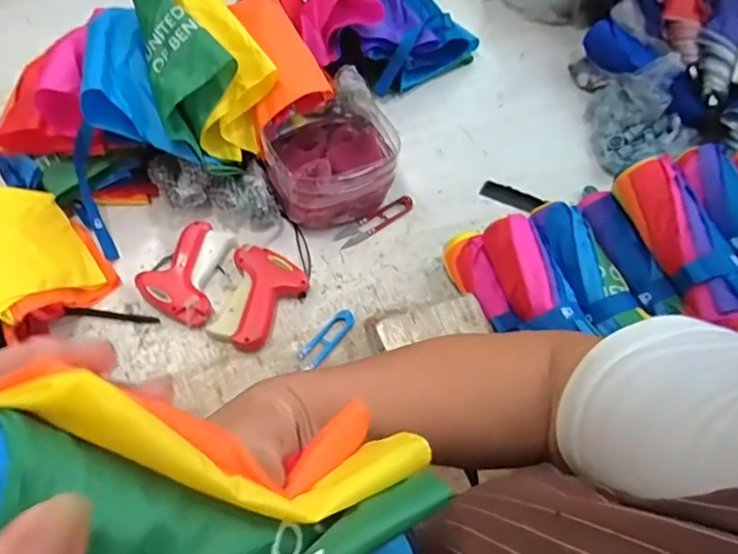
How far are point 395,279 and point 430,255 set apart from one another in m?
0.057

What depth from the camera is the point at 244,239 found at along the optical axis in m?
0.661

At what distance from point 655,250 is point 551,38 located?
52.9 cm

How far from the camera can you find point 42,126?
617 millimetres

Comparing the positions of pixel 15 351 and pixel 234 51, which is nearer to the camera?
pixel 15 351

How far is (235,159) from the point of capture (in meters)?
0.642

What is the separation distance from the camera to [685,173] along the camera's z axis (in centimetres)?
56.0

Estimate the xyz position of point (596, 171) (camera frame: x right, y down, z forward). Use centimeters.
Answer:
(32.1, -15.1, 75.9)

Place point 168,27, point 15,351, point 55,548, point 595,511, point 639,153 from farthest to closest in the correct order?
1. point 639,153
2. point 168,27
3. point 595,511
4. point 15,351
5. point 55,548

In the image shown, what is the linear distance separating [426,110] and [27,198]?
562mm

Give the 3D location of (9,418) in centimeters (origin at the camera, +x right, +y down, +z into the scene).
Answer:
(-10.1, 3.9, 14.2)

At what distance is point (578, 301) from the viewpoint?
0.544m

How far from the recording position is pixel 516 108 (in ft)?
2.763

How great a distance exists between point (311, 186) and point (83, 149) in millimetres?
290

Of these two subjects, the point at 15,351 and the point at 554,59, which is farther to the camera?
the point at 554,59

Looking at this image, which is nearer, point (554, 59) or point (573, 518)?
point (573, 518)

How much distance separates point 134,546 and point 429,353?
216mm

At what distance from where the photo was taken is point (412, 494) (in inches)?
7.98

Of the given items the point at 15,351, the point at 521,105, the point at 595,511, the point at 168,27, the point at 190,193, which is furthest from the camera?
the point at 521,105

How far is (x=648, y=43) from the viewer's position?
0.813 meters

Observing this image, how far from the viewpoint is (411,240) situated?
26.66 inches

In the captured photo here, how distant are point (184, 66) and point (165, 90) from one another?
0.035m

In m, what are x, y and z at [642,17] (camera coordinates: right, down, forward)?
(0.425, -0.405, 0.831)
